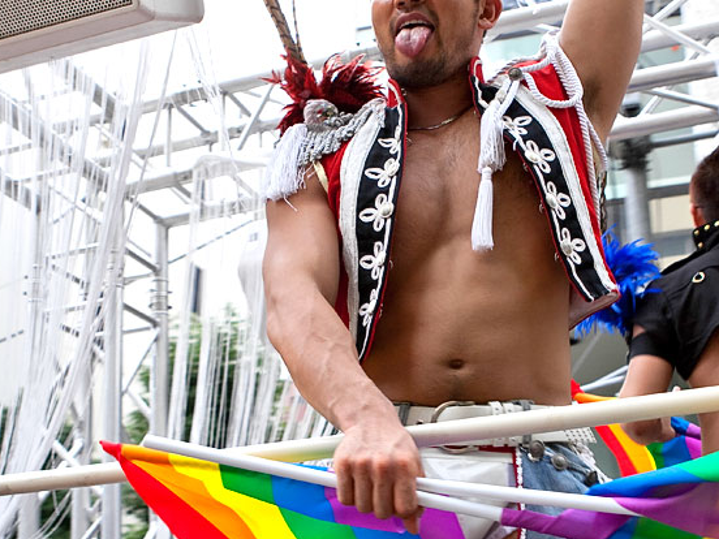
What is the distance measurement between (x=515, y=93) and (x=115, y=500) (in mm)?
5966

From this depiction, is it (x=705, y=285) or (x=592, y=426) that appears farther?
(x=705, y=285)

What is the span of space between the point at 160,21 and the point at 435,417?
2459 mm

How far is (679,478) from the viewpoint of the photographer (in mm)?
1573

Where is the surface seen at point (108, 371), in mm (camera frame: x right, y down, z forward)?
(-1376, 566, 6886)

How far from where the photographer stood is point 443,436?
167 cm

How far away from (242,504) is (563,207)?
643 mm

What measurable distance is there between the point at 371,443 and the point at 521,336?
438mm

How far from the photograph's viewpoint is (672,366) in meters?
2.96

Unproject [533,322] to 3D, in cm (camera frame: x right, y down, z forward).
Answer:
(26, 8, 185)

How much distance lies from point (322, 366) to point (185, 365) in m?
4.84

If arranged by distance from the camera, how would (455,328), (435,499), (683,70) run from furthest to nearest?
(683,70)
(455,328)
(435,499)

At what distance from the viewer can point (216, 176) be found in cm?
681

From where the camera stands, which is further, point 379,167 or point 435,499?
point 379,167

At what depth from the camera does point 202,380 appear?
21.6 ft

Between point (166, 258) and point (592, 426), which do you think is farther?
point (166, 258)

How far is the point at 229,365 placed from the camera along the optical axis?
6.72 metres

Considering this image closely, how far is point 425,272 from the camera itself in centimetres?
189

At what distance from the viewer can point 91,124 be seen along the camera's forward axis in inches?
210

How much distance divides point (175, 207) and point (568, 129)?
8.36 m

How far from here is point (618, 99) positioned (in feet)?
6.61

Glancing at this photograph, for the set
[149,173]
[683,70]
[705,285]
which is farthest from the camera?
[149,173]

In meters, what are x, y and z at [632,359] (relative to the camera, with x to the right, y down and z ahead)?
(0.67, 0.22, 3.02)
